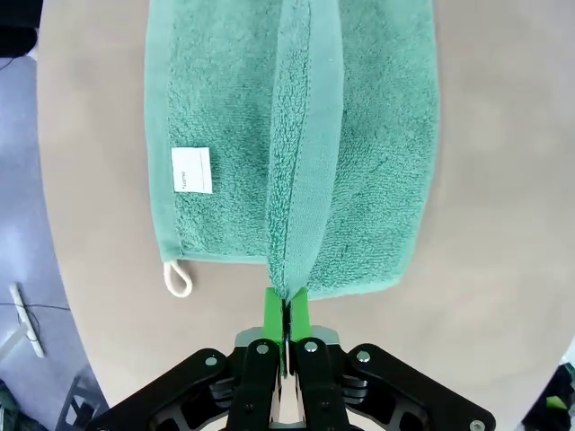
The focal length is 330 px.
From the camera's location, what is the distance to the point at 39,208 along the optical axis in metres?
1.154

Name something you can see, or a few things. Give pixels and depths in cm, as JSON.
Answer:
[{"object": "white label", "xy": [190, 170], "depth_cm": 21.6}]

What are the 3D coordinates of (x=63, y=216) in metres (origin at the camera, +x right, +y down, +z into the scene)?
(-0.186, -0.004, 0.229)

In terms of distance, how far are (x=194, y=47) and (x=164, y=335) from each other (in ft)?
0.775

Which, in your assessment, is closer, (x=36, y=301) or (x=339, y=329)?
(x=339, y=329)

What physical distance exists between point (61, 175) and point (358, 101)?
231 mm

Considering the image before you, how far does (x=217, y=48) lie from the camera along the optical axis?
18.7 centimetres

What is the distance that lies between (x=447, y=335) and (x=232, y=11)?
324mm

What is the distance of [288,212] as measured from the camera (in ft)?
0.467

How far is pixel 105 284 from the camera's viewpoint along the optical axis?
0.250 metres

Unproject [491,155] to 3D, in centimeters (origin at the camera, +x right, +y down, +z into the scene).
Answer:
(15.9, -5.1, 21.5)

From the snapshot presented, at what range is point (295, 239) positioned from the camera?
14.4 centimetres

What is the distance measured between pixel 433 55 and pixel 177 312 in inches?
11.07

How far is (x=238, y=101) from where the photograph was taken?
0.653 ft

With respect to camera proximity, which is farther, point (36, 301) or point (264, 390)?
point (36, 301)

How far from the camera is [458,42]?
7.32 inches

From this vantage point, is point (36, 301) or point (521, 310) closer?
point (521, 310)

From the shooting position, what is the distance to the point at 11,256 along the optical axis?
1238 mm
